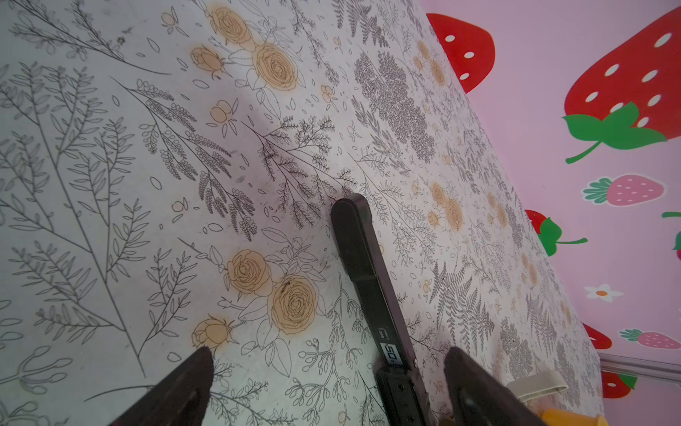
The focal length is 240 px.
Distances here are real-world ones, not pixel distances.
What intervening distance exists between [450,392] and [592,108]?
21.73 inches

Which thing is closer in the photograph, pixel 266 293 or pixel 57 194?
pixel 57 194

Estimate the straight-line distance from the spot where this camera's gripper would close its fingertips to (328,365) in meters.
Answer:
0.102

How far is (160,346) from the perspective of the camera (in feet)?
0.420

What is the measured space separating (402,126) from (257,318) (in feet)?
0.863

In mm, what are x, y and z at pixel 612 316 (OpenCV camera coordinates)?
(725, 223, 609)

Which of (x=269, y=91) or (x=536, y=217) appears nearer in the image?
(x=269, y=91)

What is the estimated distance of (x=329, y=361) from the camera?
0.183 metres

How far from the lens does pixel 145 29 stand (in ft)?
0.496

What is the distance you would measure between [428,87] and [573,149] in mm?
322

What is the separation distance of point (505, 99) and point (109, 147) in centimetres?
57.9

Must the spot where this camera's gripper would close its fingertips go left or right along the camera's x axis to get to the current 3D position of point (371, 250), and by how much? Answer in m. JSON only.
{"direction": "right", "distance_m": 0.033}

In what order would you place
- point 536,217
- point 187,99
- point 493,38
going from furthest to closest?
point 536,217
point 493,38
point 187,99

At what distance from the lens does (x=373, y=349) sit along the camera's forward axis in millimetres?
210

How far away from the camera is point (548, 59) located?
387mm

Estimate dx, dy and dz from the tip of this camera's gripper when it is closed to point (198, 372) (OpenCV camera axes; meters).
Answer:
(-0.045, -0.003, -0.012)

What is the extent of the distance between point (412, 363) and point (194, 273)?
0.583 feet

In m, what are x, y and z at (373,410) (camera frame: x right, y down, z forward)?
(0.036, 0.146, 0.198)

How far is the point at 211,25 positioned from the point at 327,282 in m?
0.204

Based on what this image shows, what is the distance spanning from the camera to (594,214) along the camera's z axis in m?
0.490

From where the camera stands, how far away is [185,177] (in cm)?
14.9

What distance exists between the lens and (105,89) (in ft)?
0.441

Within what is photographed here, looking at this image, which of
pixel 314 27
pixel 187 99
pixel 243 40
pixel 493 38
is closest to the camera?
pixel 187 99

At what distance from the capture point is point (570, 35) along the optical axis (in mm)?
360

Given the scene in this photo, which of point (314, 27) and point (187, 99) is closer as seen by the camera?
point (187, 99)

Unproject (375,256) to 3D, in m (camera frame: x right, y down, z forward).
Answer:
(0.036, 0.026, 0.194)

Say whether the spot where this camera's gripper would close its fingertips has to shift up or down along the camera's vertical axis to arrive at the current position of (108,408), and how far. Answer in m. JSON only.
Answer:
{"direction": "down", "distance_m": 0.032}
